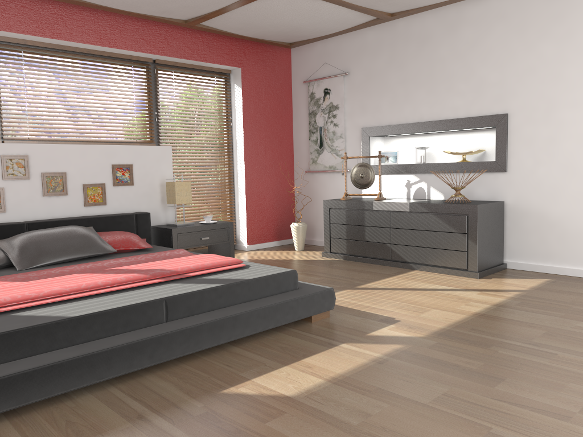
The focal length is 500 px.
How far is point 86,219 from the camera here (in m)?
4.32

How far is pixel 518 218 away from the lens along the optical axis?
14.5 ft

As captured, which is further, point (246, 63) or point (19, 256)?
point (246, 63)

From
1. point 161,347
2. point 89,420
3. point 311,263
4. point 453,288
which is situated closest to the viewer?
point 89,420

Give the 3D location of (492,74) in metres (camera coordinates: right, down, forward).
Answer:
(1.79, -1.28, 4.48)

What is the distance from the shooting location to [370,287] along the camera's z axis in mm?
3943

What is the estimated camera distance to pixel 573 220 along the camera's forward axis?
411 cm

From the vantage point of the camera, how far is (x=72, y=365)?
2043 millimetres

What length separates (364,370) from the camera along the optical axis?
2.31 metres

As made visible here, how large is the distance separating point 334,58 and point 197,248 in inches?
105

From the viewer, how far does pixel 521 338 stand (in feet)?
8.81

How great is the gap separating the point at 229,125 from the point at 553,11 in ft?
11.2

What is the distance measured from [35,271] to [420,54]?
3.92m

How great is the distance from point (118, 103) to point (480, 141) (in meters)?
3.55

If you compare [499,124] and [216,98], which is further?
[216,98]

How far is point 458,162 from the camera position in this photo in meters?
4.76

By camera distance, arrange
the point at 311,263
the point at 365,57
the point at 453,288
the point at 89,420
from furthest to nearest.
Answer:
the point at 365,57 > the point at 311,263 > the point at 453,288 > the point at 89,420

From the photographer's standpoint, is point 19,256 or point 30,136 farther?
point 30,136

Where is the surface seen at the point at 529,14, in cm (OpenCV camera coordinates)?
(199, -171, 422)

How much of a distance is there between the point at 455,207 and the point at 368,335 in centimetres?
188

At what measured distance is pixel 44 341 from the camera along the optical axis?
2.11 metres

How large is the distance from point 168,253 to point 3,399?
6.02 ft

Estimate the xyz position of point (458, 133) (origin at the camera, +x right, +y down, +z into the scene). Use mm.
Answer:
(1663, -847, 5024)
